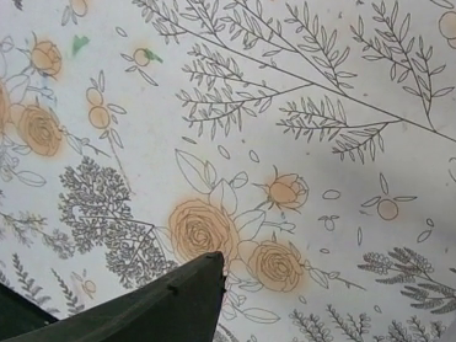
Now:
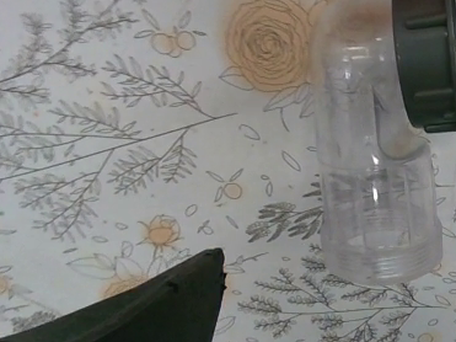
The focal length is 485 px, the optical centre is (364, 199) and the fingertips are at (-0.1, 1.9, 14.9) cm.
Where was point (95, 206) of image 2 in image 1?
[247, 120]
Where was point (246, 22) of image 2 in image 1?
out of view
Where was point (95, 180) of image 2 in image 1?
[269, 97]
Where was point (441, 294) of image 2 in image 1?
out of view
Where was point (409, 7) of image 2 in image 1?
out of view
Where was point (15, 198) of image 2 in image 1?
[183, 57]
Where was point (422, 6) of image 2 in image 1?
out of view
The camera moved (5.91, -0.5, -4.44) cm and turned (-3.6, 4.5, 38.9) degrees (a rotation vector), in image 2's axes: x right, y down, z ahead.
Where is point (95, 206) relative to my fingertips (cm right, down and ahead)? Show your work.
Match in image 1: (247, 120)
Lens distortion: small
With the camera's turn undone = (247, 120) rotated by (3.6, -4.5, -38.9) degrees = (173, 195)
Disparity in x = 173 - 95 = 78 px
Pixels from centre = 173 - 364 = -191 px
Depth = (focal length * move right - pixels from centre * move ahead) / disparity = (485 * 5.91 - (-191) * (-4.44)) / 78 = (2866.35 - 848.04) / 78 = 2018.31 / 78 = 25.9 cm
Right of the camera ≈ -14.5 cm
Down from the camera ≈ 0.3 cm
From the fingertips = (right, down, depth) - fingertips = (-14.5, 0.3, 25.9) - (-0.1, 1.9, 14.9) = (-14.4, -1.6, 11.0) cm
Between the fingers? no
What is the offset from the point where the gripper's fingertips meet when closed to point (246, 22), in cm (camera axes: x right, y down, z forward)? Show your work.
Match in image 1: out of view, so can't triangulate
Estimated depth ≈ 21.3 cm
Right of the camera = (x - centre x) * depth / focal length = (246 - 364) * 21.3 / 485 = -5.2 cm
Down from the camera = (y - centre y) * depth / focal length = (22 - 199) * 21.3 / 485 = -7.8 cm
From the fingertips = (right, down, depth) - fingertips = (-5.2, -7.8, 21.3) - (-0.1, 1.9, 14.9) = (-5.1, -9.7, 6.4) cm
Between the fingers? no
